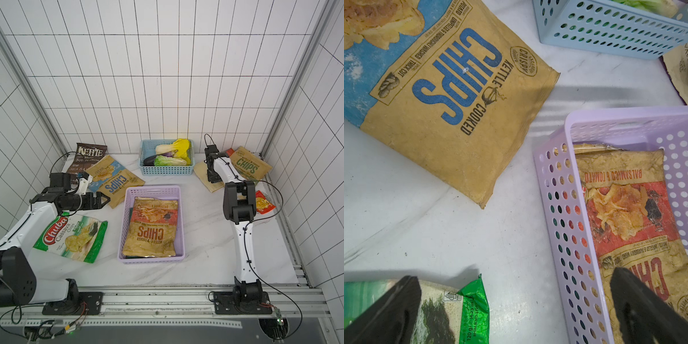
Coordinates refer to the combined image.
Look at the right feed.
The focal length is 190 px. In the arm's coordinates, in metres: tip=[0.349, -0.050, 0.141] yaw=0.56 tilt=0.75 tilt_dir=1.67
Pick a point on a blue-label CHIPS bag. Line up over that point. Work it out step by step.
Blue-label CHIPS bag: pixel (446, 90)
Where the gripper would land: (460, 244)
Error right in the picture ≈ -0.025 m
Error up in the picture ≈ 0.149 m
Picture right, in the arm's axes = (cos(yaw), sin(yaw)) = (cos(0.56), sin(0.56)) = (0.847, 0.531)
Picture up, in the arm's axes = (-sin(yaw), cos(yaw)) = (-0.531, 0.847)
Move = error right × picture right + error up × picture up = -0.025 × (0.847, 0.531) + 0.149 × (-0.531, 0.847) = (-0.100, 0.113) m
Target = tip + move = (0.349, -0.050) + (-0.100, 0.113) = (0.249, 0.063) m
Length of the move = √((-0.100)² + 0.113²) = 0.151 m
Already lined up (within 0.02 m)? 0.151 ≥ 0.02, so no
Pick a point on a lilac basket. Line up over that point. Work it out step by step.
Lilac basket: pixel (636, 115)
Where the gripper would land: (460, 244)
Error right in the picture ≈ 0.174 m
Error up in the picture ≈ 0.129 m
Picture right, in the arm's axes = (cos(yaw), sin(yaw)) = (cos(0.56), sin(0.56)) = (0.847, 0.531)
Picture up, in the arm's axes = (-sin(yaw), cos(yaw)) = (-0.531, 0.847)
Move = error right × picture right + error up × picture up = 0.174 × (0.847, 0.531) + 0.129 × (-0.531, 0.847) = (0.079, 0.202) m
Target = tip + move = (0.349, -0.050) + (0.079, 0.202) = (0.428, 0.152) m
Length of the move = √(0.079² + 0.202²) = 0.217 m
Already lined up (within 0.02 m)? 0.217 ≥ 0.02, so no
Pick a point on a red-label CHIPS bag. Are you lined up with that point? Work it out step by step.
Red-label CHIPS bag: pixel (630, 209)
Where the gripper would land: (460, 244)
Error right in the picture ≈ 0.230 m
Error up in the picture ≈ 0.034 m
Picture right, in the arm's axes = (cos(yaw), sin(yaw)) = (cos(0.56), sin(0.56)) = (0.847, 0.531)
Picture up, in the arm's axes = (-sin(yaw), cos(yaw)) = (-0.531, 0.847)
Move = error right × picture right + error up × picture up = 0.230 × (0.847, 0.531) + 0.034 × (-0.531, 0.847) = (0.177, 0.151) m
Target = tip + move = (0.349, -0.050) + (0.177, 0.151) = (0.526, 0.101) m
Length of the move = √(0.177² + 0.151²) = 0.233 m
Lined up (within 0.02 m)? 0.233 ≥ 0.02, so no
